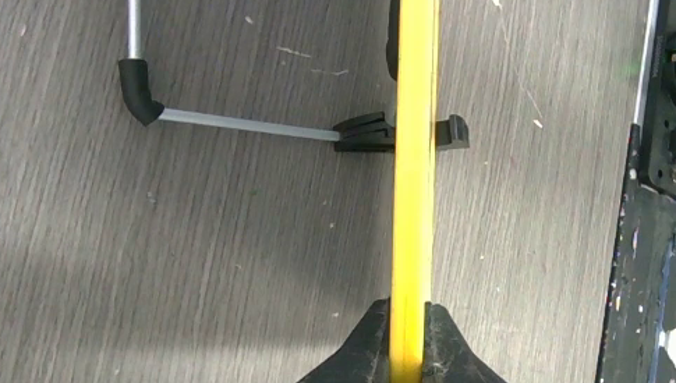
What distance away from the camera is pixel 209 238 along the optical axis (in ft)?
0.894

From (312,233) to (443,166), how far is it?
0.298 feet

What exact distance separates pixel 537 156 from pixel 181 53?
22.4 cm

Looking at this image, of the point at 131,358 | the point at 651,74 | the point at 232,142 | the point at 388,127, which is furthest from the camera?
the point at 651,74

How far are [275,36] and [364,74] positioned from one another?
50 millimetres

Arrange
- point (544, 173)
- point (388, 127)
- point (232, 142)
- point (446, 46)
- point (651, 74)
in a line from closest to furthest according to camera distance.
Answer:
point (232, 142) → point (388, 127) → point (446, 46) → point (544, 173) → point (651, 74)

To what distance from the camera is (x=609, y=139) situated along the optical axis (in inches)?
16.43

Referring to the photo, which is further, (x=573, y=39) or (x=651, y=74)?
(x=651, y=74)

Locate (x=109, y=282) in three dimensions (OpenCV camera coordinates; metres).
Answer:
(-0.090, 0.037, 0.251)

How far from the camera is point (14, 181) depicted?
23.9 centimetres

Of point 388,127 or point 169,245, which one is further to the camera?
point 388,127

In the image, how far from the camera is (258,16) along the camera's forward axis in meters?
0.292

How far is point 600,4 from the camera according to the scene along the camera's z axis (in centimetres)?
42.1

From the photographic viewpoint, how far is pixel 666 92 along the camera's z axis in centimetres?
44.1

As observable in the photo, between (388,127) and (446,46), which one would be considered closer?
(388,127)

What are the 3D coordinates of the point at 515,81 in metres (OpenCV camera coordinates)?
(0.111, -0.069, 0.373)

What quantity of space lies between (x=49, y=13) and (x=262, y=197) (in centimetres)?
10.9

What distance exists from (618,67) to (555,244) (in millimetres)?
148

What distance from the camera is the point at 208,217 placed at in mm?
273

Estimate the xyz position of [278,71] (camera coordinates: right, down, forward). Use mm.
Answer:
(-27, -56, 295)

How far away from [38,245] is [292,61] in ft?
0.446

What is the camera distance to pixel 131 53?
263 millimetres

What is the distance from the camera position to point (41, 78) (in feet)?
0.809
